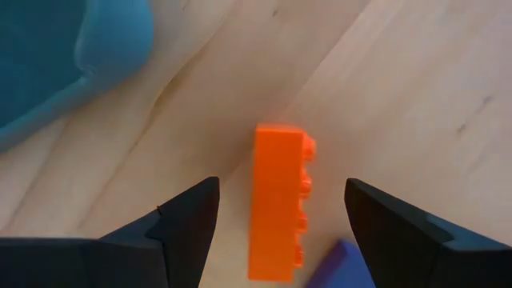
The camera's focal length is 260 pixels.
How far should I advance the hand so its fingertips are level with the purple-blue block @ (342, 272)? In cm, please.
Approx. 1 cm.
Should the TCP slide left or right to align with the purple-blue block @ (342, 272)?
Right.
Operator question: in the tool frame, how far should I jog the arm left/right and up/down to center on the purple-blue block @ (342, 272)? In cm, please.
3 cm right / 5 cm down.
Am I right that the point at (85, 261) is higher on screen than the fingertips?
No.
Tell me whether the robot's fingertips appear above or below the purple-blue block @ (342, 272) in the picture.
Above.
